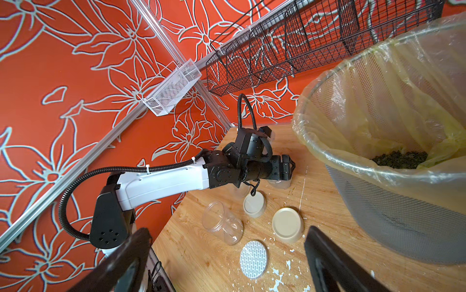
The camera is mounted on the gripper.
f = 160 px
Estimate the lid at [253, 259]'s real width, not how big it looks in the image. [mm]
Roughly 80 mm.
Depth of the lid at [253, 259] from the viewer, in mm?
Roughly 445 mm.
